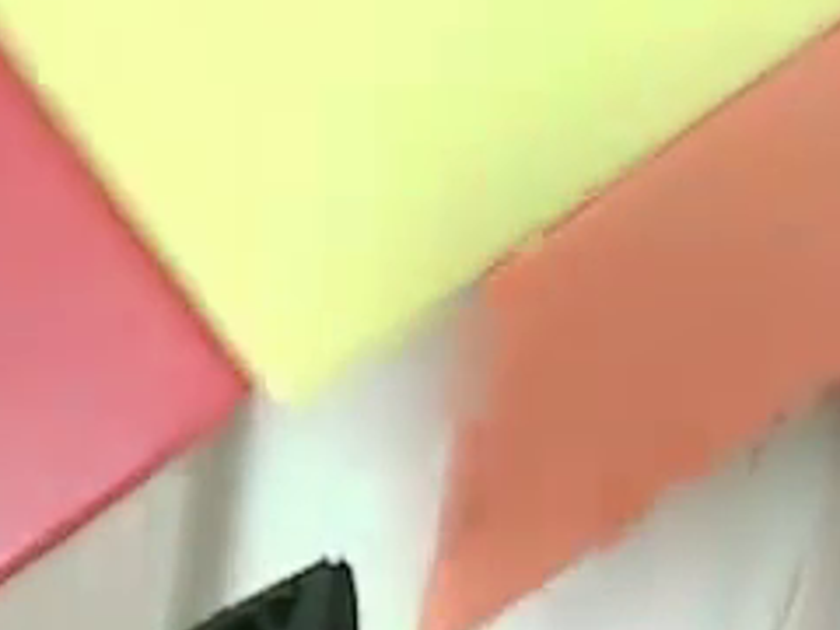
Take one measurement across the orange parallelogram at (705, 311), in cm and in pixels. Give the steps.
True size ~ 2.5 cm
Opposite edges: (612, 179), (781, 420)
Size in pixels = sqrt((781 - 612)**2 + (420 - 179)**2) = 294 px
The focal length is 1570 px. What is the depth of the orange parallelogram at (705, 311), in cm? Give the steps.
Depth = focal length * true size / size in pixels = 1570 * 2.5 / 294 = 13.4 cm
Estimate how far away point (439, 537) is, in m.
0.142
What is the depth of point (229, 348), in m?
0.136
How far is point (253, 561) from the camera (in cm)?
14.3
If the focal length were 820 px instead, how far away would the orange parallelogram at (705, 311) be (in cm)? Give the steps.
Depth = focal length * true size / size in pixels = 820 * 2.5 / 294 = 7.0 cm
